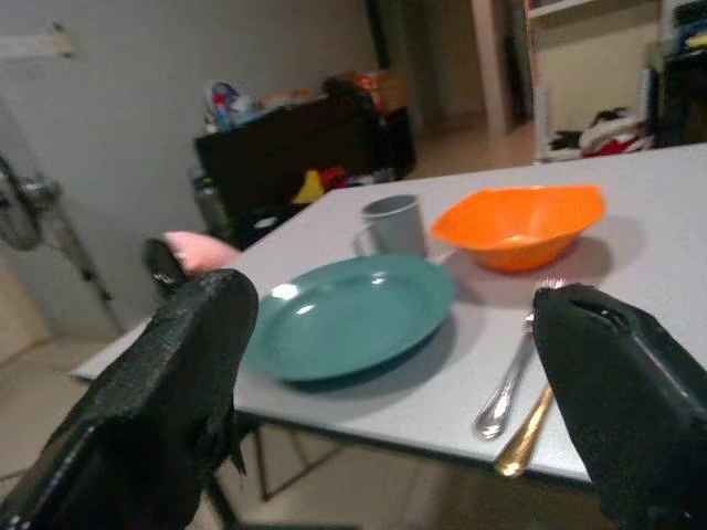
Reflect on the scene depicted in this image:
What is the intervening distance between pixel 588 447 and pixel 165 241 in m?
1.187

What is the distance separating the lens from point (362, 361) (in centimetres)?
40.1

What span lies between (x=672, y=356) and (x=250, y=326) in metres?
0.074

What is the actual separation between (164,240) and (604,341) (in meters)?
1.190

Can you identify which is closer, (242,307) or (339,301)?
(242,307)

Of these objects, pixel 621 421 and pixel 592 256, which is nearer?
pixel 621 421

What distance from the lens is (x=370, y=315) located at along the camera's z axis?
480 millimetres

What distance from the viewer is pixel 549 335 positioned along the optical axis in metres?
0.093

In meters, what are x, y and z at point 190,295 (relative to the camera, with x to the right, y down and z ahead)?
(-0.028, 0.005, 0.074)

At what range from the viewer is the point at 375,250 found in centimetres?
60.1

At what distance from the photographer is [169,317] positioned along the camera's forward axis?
0.230 ft

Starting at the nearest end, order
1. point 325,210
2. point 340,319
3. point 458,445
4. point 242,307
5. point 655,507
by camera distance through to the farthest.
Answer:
point 655,507 < point 242,307 < point 458,445 < point 340,319 < point 325,210

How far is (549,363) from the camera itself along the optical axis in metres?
0.091

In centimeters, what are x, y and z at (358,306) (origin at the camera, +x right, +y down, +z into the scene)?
(-0.1, 4.7, 50.3)

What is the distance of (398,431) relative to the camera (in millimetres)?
338

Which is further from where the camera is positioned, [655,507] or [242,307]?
[242,307]

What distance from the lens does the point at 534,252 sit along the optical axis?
0.459 meters

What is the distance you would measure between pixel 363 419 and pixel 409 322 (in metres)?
0.116

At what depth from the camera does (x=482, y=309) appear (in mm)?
457

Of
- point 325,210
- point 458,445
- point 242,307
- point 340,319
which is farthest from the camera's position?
point 325,210

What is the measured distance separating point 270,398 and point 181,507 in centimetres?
36.0

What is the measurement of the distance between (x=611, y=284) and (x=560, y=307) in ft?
1.351

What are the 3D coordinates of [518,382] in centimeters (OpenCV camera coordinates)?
(12.4, 9.2, 35.1)
